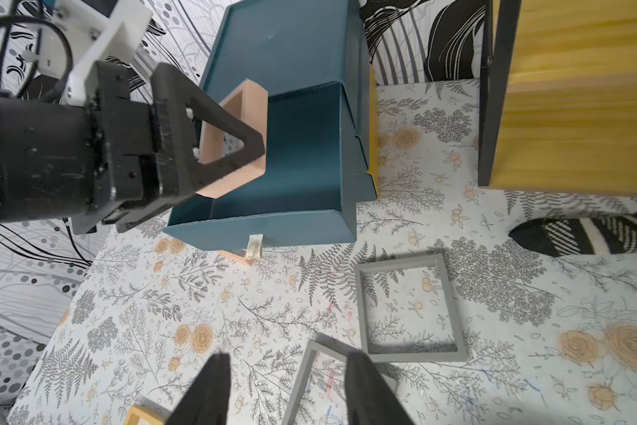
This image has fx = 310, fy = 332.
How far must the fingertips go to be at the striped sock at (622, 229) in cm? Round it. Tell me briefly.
Approximately 40 cm.

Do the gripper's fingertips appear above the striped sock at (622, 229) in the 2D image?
No.

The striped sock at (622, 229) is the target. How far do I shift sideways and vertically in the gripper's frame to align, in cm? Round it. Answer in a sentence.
Move the gripper 34 cm to the right and 8 cm down.

